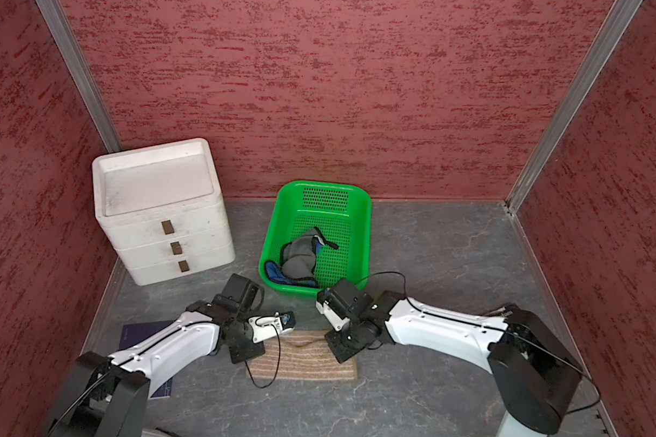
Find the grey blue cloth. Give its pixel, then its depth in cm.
(298, 257), 100.7 cm
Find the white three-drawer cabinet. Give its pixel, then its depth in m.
(162, 206), 0.880 m
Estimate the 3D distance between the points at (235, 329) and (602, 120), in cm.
94.5
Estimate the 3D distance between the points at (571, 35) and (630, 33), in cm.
10.6
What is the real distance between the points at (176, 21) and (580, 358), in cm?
123.4
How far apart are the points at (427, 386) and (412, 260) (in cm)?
35.2
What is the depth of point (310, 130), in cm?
106.9
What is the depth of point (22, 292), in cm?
76.4
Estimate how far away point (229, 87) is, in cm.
96.9
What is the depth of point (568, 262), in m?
1.02
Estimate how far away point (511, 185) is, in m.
1.23
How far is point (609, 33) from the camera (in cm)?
85.1
